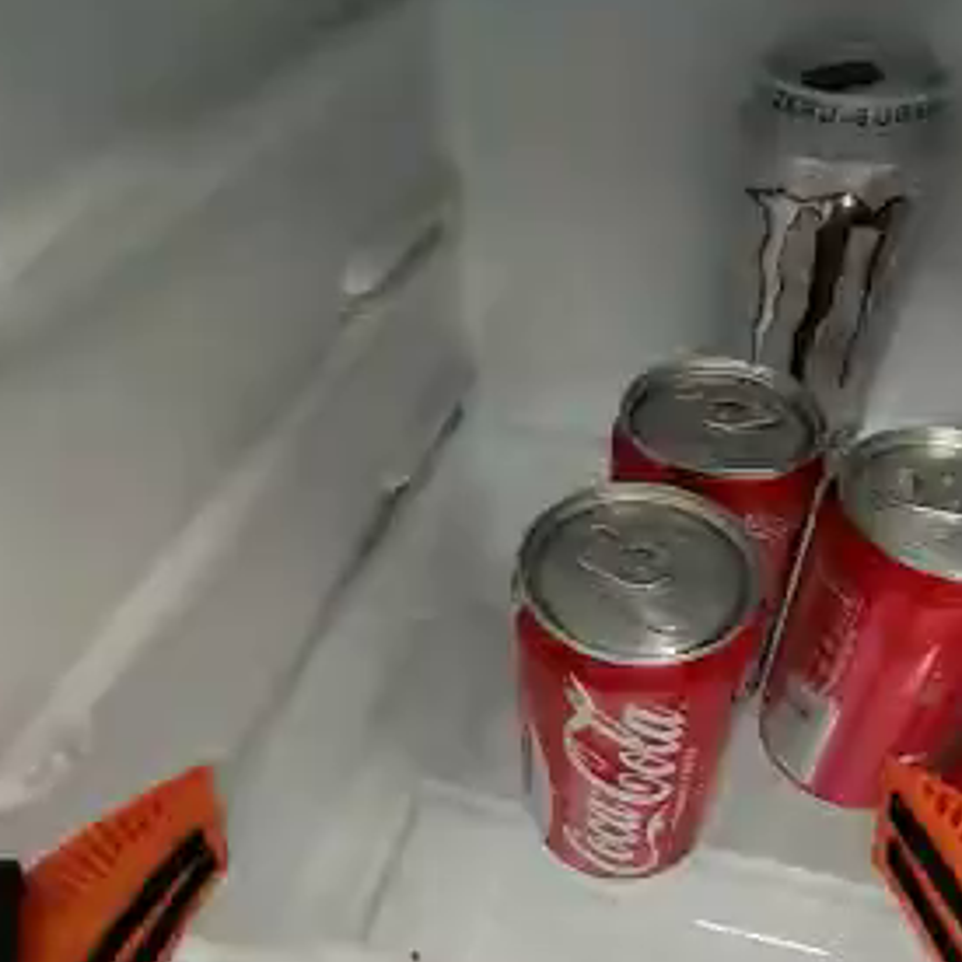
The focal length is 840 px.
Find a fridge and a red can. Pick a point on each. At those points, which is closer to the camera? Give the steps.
Fridge: at (229, 393), depth ≈ 22.6 cm
Red can: at (631, 732), depth ≈ 18.2 cm
Comparison: 18.2 < 22.6
Closer to the camera: red can
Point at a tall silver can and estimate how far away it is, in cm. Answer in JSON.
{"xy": [823, 239], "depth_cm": 25.5}
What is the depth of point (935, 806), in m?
0.157
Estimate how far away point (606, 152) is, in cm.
32.1
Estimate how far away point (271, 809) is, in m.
0.296
